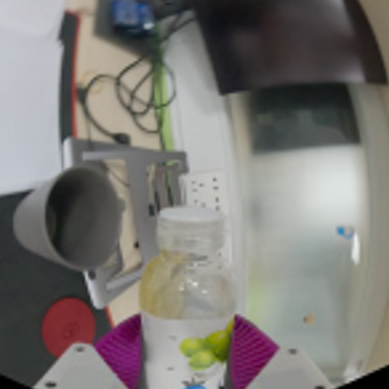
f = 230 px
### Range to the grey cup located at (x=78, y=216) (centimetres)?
Depth: 22.3 cm.

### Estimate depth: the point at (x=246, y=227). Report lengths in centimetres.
Depth: 46.2 cm.

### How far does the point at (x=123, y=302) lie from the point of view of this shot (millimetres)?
Roughly 329 mm.

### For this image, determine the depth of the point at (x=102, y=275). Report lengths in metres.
Roughly 0.283 m.

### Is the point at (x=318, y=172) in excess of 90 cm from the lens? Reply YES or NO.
NO.

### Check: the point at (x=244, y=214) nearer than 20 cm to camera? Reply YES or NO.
NO.

